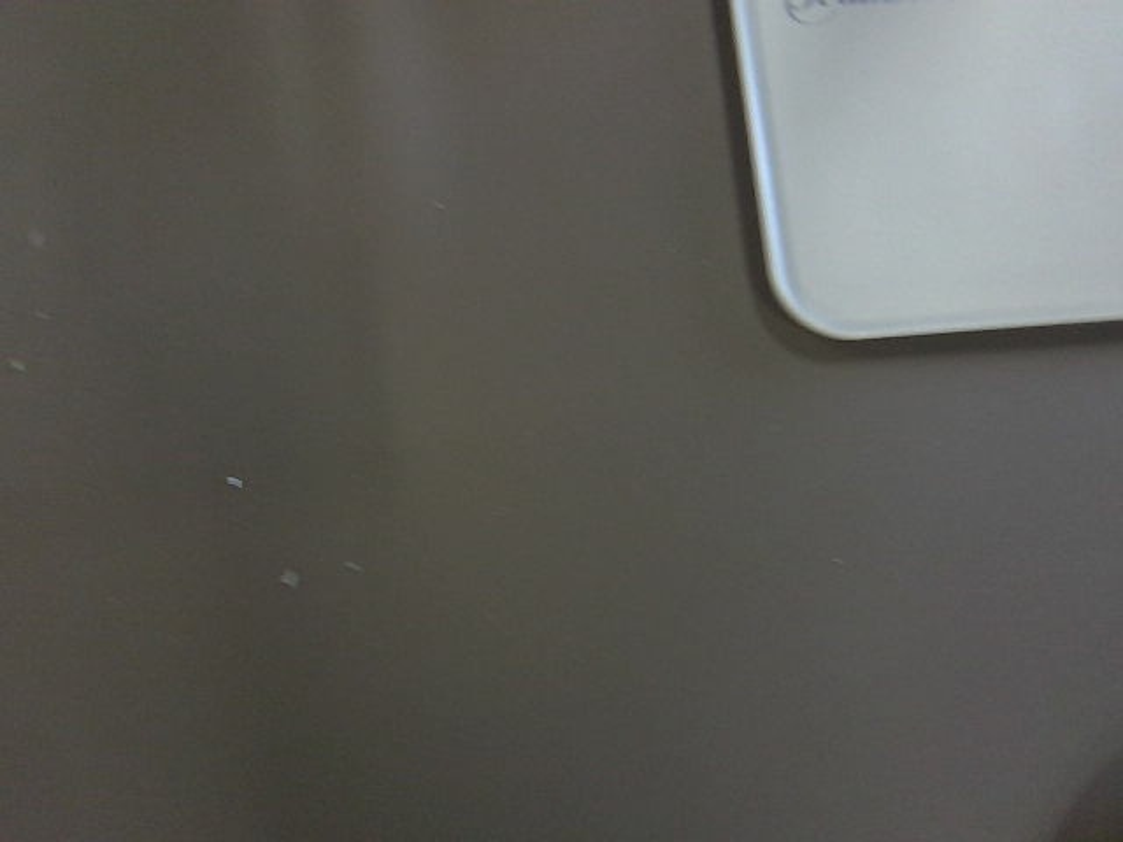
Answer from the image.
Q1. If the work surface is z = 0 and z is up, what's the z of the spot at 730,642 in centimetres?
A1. 0.0

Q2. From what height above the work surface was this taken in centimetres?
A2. 37.3

